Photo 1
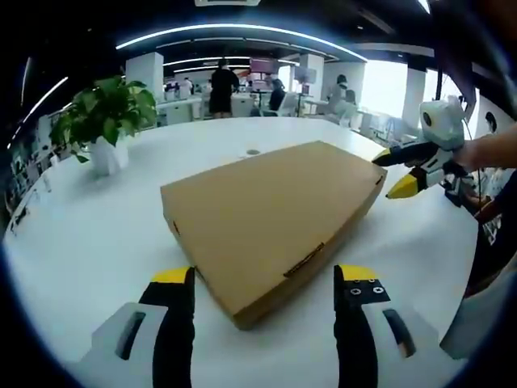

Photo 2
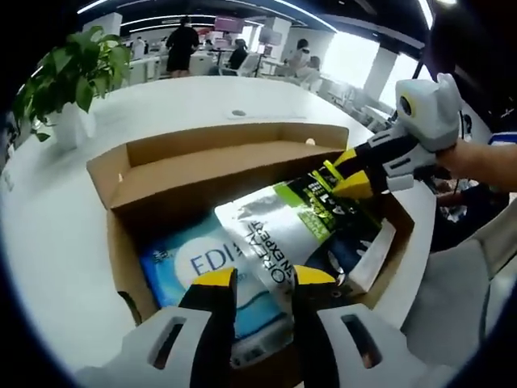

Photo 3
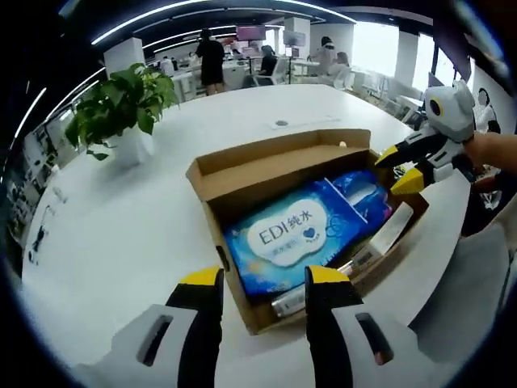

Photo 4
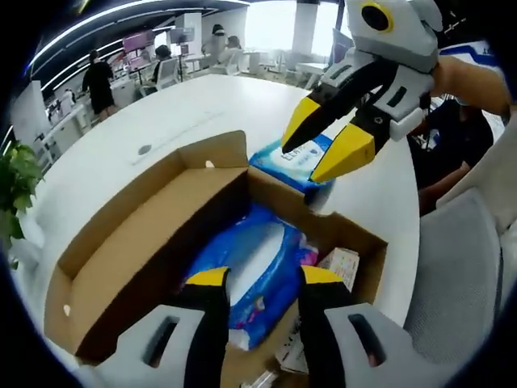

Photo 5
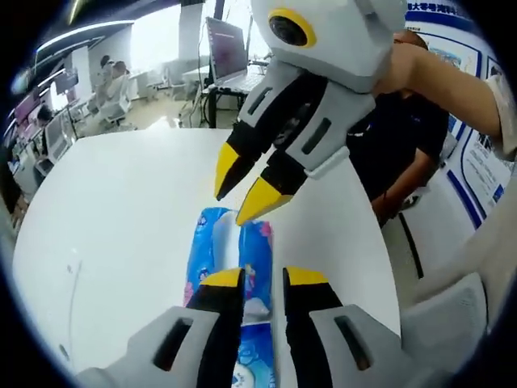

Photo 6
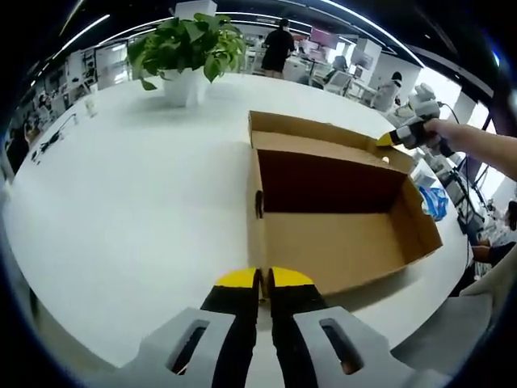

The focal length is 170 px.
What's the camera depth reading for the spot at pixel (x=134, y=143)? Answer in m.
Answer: The distance from the camera to the spot at pixel (x=134, y=143) is 0.295m.
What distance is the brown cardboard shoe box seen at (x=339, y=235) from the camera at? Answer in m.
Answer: Seen from the camera, the brown cardboard shoe box seen at (x=339, y=235) lies at a depth of 0.221m.
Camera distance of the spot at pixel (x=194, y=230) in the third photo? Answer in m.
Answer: The spot at pixel (x=194, y=230) in the third photo appears at a camera distance of 0.266m.
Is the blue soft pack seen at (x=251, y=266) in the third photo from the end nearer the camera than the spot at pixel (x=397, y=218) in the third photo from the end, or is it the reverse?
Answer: Of the blue soft pack seen at (x=251, y=266) in the third photo from the end and the spot at pixel (x=397, y=218) in the third photo from the end, the shallower in depth is the blue soft pack seen at (x=251, y=266) in the third photo from the end.
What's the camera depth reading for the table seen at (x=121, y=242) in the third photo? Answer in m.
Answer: The distance between the lens and the table seen at (x=121, y=242) in the third photo is 0.239m.
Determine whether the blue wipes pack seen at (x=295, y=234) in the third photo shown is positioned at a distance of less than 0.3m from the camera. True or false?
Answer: True
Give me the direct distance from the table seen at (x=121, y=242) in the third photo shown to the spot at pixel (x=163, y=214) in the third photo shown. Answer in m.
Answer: The distance from the table seen at (x=121, y=242) in the third photo shown to the spot at pixel (x=163, y=214) in the third photo shown is 0.116m.
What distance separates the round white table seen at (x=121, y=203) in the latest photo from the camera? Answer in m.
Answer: Measured from the camera, the round white table seen at (x=121, y=203) in the latest photo is 0.201m away.
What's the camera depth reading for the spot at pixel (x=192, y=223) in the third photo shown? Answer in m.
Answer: Measured from the camera, the spot at pixel (x=192, y=223) in the third photo shown is 0.276m away.
